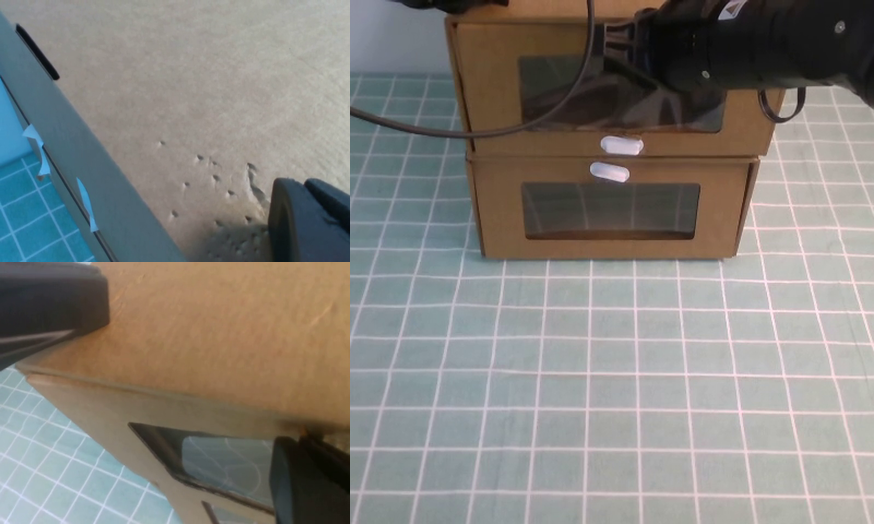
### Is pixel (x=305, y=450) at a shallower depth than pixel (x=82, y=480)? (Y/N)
Y

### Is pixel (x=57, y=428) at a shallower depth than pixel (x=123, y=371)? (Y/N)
N

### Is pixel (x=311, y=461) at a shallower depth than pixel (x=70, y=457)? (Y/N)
Y

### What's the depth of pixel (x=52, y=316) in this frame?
The depth is 13.1 centimetres.

